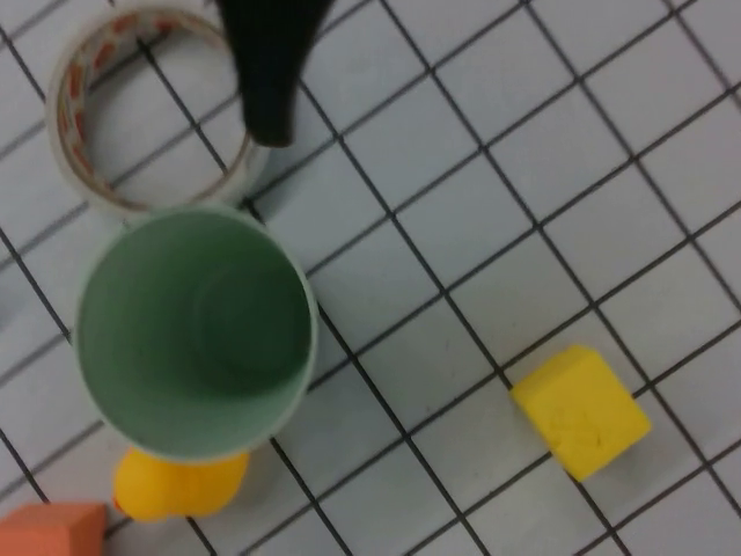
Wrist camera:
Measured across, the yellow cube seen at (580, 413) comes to 1.5 inches.
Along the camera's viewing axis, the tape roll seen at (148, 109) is 12.3 inches out.
